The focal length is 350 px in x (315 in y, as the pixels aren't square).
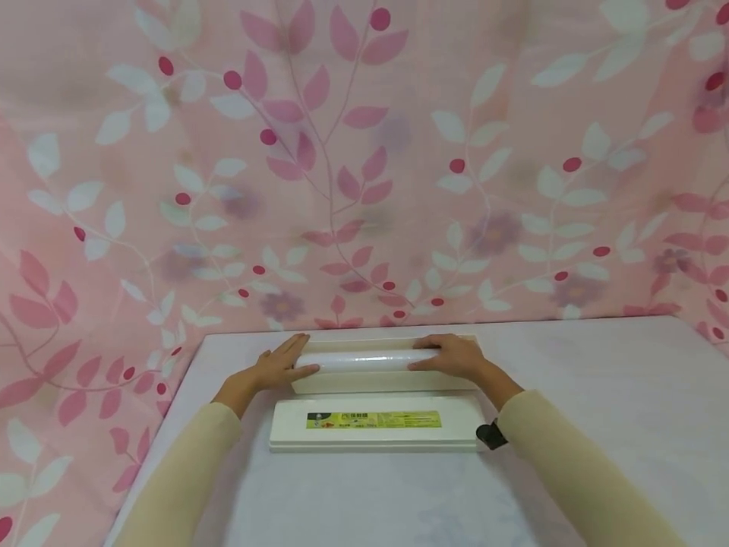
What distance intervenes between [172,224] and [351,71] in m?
0.39

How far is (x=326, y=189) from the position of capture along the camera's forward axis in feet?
1.87

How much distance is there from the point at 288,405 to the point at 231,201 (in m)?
0.40

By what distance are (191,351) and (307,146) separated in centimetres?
53.2

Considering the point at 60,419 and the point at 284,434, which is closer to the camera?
the point at 60,419

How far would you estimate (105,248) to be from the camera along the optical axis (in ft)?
1.64

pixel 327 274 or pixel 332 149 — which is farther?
pixel 327 274

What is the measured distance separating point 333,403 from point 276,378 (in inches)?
4.34

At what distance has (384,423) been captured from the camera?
56.4 cm

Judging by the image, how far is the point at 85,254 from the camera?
456 millimetres

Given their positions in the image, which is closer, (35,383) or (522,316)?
(35,383)

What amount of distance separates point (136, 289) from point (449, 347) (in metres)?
0.53

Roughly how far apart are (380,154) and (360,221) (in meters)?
0.13

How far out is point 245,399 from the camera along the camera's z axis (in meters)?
0.52

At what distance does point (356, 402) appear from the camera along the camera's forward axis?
599 mm

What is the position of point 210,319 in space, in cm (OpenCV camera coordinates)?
(-34.9, 11.6, 76.8)

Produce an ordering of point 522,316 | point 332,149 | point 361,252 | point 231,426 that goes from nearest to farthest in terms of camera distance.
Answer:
point 231,426, point 332,149, point 361,252, point 522,316

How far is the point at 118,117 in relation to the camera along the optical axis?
1.499 ft

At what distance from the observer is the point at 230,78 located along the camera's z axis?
1.467 feet

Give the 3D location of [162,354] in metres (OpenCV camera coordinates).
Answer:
(-0.368, 0.165, 0.610)

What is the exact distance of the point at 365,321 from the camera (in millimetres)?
780

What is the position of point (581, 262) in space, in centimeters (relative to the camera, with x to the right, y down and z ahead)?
(38.7, -2.1, 69.2)

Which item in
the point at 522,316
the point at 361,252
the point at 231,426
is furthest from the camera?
the point at 522,316
